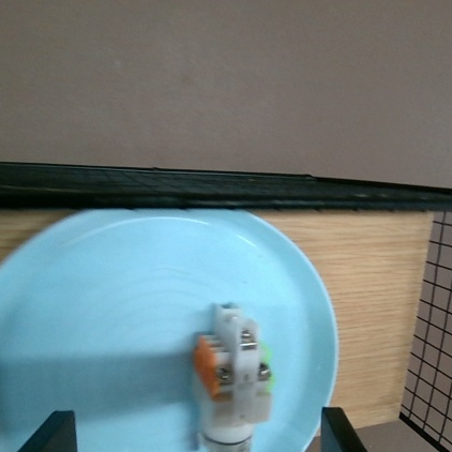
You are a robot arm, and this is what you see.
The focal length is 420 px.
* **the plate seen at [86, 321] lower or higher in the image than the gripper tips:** Higher
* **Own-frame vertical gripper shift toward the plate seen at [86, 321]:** Up
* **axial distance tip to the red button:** 0.05 metres
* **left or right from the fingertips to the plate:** Left
